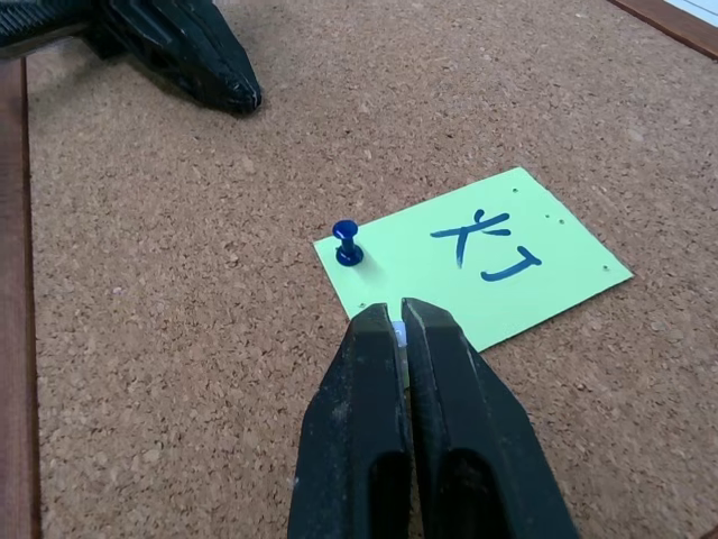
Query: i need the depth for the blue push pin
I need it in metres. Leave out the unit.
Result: 0.124
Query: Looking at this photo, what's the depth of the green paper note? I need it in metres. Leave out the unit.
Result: 0.126
